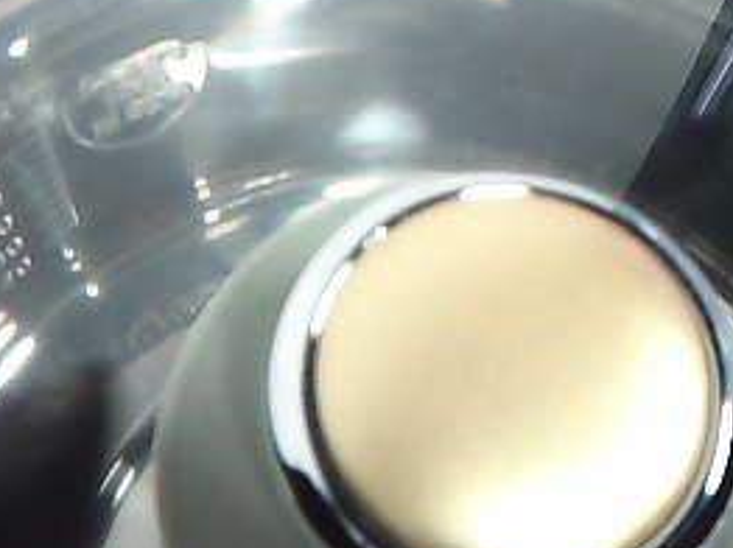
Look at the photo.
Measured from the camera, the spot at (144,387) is 24.3 centimeters away.
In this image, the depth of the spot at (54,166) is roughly 22.4 centimeters.
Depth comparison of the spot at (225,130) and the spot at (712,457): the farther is the spot at (225,130).
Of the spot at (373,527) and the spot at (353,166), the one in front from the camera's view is the spot at (373,527).
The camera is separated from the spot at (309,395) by 12.9 centimeters.
